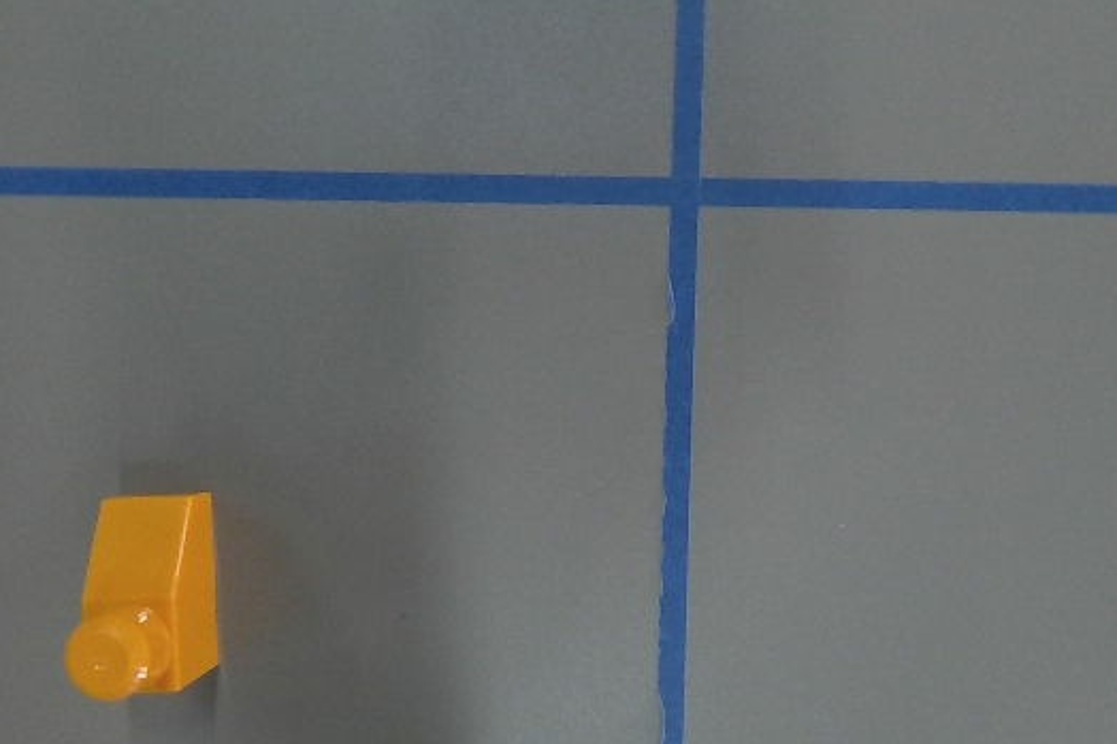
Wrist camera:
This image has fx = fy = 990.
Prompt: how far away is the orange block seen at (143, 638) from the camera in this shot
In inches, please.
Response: About 12.0 in from the camera.

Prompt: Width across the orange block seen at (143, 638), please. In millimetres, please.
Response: The orange block seen at (143, 638): about 42 mm.

